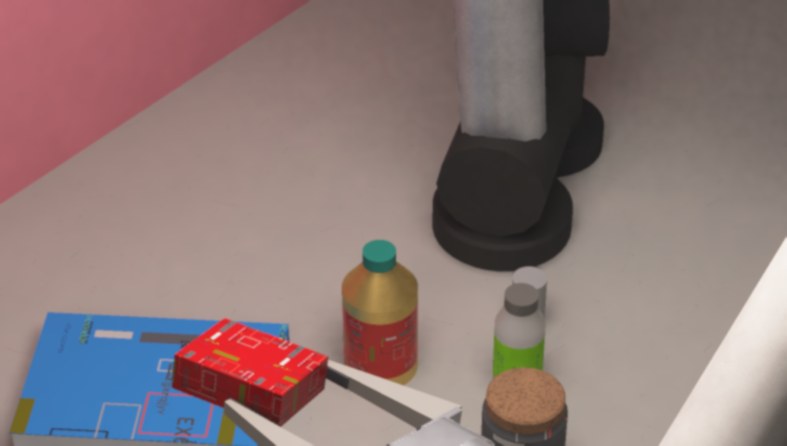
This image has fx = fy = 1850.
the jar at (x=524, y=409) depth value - 1.51 m
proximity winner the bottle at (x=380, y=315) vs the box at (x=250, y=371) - the box
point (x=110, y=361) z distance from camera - 1.67 m
